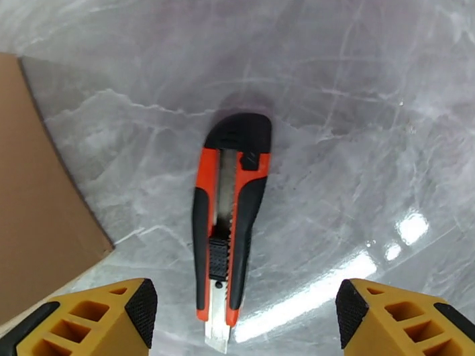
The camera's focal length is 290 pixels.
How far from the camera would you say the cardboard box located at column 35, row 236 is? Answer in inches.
5.4 inches.

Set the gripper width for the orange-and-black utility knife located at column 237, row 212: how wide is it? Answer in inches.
It measures about 1.4 inches.

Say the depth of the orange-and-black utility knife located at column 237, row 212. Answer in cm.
Looks like 15.6 centimeters.

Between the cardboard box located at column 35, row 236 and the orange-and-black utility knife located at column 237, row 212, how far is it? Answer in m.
~0.133 meters

